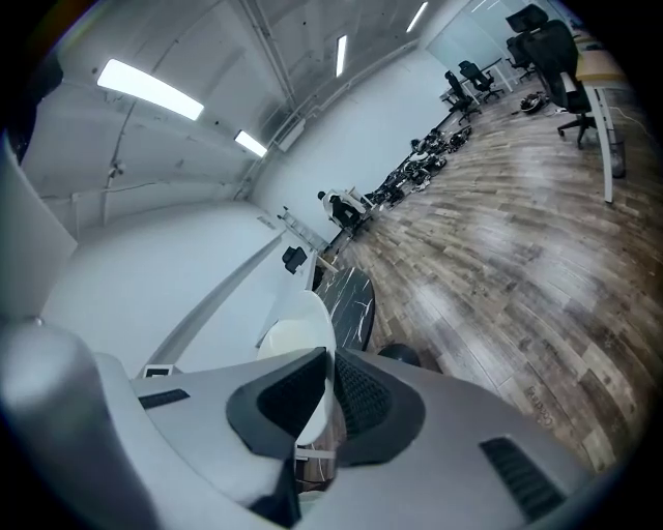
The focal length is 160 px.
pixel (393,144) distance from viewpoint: 12.0 feet
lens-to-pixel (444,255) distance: 3.9 feet
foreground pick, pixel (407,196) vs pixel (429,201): pixel (429,201)
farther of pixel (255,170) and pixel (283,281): pixel (255,170)
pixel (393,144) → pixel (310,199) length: 9.7 feet
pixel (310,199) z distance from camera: 14.2 feet
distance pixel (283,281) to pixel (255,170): 10.4 feet
